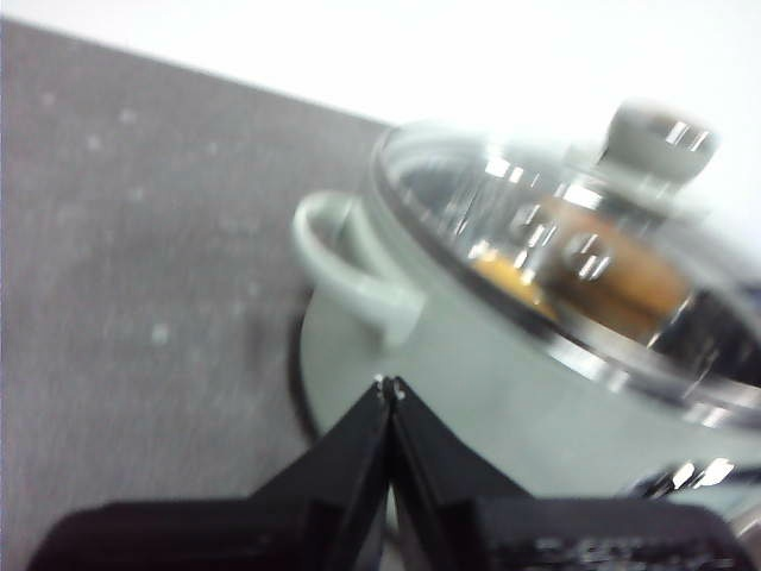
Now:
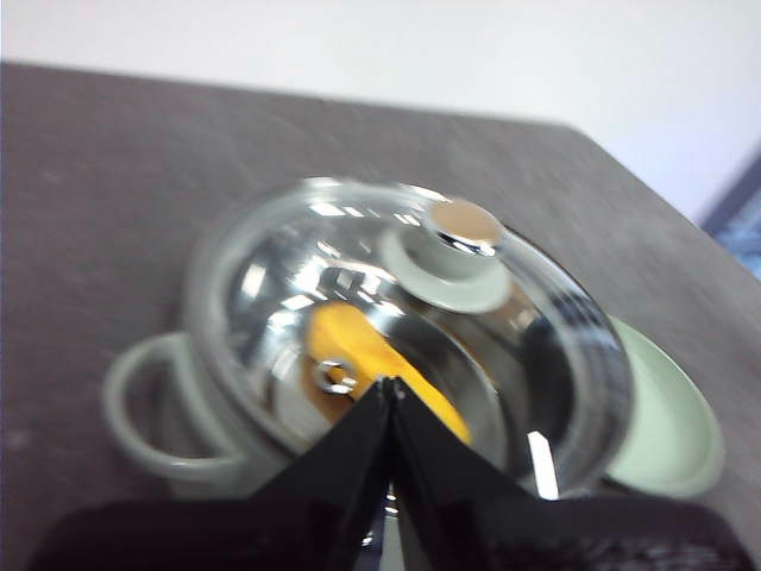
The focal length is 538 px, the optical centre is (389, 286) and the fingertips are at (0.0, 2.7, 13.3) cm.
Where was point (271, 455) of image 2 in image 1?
[459, 297]
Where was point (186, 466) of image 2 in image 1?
[368, 293]
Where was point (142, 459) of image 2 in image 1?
[327, 277]
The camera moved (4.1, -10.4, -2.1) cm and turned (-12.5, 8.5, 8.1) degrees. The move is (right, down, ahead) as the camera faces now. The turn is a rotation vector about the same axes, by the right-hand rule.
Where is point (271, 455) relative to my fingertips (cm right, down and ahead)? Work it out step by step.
Same point in image 1: (459, 297)
Lens distortion: small
Corrected for the turn = (459, 297) rotated by (12.5, -8.5, -8.1) degrees = (372, 174)
Shift in y = 174 - 455 = -281 px
Pixels from centre = 174 - 286 = -112 px
Depth = (focal length * move down - pixels from centre * move ahead) / shift = (538 * (-10.4) - (-112) * (-2.1)) / (-281) = (-5595.2 - 235.2) / (-281) = -5830.4 / (-281) = 20.7 cm
Right of the camera = (x - centre x) * depth / focal length = (271 - 389) * 20.7 / 538 = -4.5 cm
Down from the camera = (y - centre y) * depth / focal length = (455 - 286) * 20.7 / 538 = 6.5 cm
From the fingertips = (right, down, depth) - fingertips = (-4.5, 6.5, 20.7) - (0.0, 2.7, 13.3) = (-4.5, 3.8, 7.4) cm
Between the fingers? no
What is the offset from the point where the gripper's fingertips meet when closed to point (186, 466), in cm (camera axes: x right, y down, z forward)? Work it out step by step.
Same point in image 1: (368, 293)
Lens distortion: small
Corrected for the turn = (368, 293) rotated by (12.5, -8.5, -8.1) degrees = (278, 182)
Shift in y = 182 - 466 = -284 px
Pixels from centre = 182 - 286 = -104 px
Depth = (focal length * move down - pixels from centre * move ahead) / shift = (538 * (-10.4) - (-104) * (-2.1)) / (-284) = (-5595.2 - 218.4) / (-284) = -5813.6 / (-284) = 20.5 cm
Right of the camera = (x - centre x) * depth / focal length = (186 - 389) * 20.5 / 538 = -7.7 cm
Down from the camera = (y - centre y) * depth / focal length = (466 - 286) * 20.5 / 538 = 6.9 cm
From the fingertips = (right, down, depth) - fingertips = (-7.7, 6.9, 20.5) - (0.0, 2.7, 13.3) = (-7.7, 4.2, 7.2) cm
Between the fingers? no
